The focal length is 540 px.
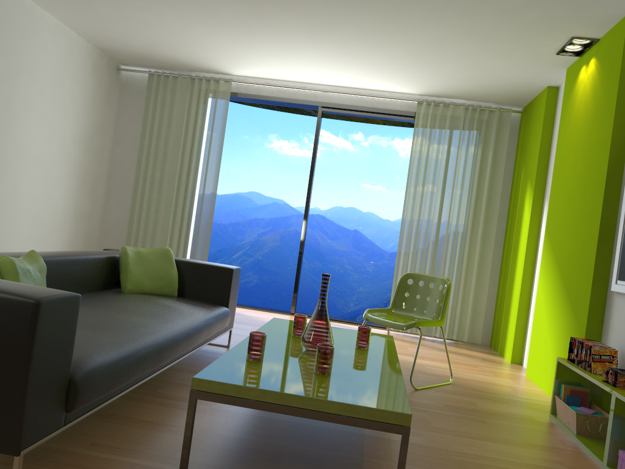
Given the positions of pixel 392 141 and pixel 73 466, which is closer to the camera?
pixel 73 466

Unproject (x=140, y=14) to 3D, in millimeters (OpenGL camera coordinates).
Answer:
(-1497, 1910, -4699)

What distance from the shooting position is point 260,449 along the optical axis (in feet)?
7.52

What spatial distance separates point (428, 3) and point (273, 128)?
347 inches

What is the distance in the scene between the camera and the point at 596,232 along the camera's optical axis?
11.6ft

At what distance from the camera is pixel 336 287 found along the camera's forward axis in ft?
40.6

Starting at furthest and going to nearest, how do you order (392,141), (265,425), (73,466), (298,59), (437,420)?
(392,141) > (298,59) > (437,420) > (265,425) > (73,466)

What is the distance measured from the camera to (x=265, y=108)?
12.3m

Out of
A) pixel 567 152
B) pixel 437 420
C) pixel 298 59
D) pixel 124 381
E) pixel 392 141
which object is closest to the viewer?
pixel 124 381

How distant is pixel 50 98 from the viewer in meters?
5.18

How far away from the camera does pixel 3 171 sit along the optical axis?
15.4ft

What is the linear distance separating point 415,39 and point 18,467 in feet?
13.1

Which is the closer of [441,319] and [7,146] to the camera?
[441,319]

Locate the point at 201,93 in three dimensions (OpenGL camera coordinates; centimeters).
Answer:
(-128, 163, -624)

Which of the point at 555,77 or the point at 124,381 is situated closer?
the point at 124,381

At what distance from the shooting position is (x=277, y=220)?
1239 cm

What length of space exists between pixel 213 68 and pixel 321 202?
6.61 m

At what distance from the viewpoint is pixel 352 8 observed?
4008 millimetres

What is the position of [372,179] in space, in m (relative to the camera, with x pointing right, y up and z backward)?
(1.37, 1.26, -12.33)

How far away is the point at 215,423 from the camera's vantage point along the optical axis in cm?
251

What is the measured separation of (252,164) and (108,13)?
7526 millimetres

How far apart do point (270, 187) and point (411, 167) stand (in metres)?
6.69

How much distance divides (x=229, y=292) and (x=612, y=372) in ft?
8.02
